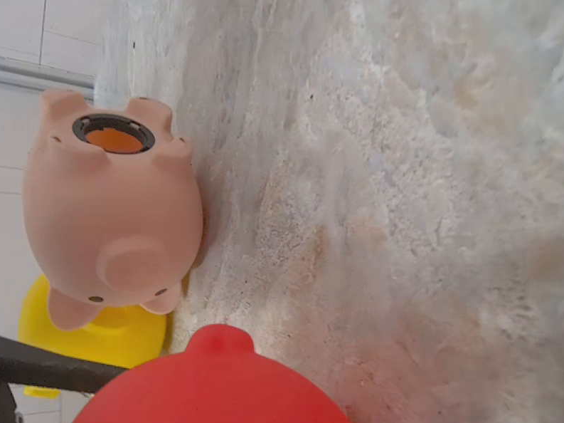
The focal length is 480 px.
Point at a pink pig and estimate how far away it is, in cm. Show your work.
Location: (112, 192)
Edge pixels: (24, 216), (197, 186)
Span in pixels = √((197 − 24)² + (216 − 186)²) = 176 px
Real span ≈ 9.3 cm
Depth = focal length × real span ÷ span in pixels = 480 × 9.3 ÷ 176 = 25.4 cm
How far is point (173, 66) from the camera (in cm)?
37.1
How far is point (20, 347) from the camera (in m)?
0.187
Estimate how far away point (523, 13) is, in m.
0.117
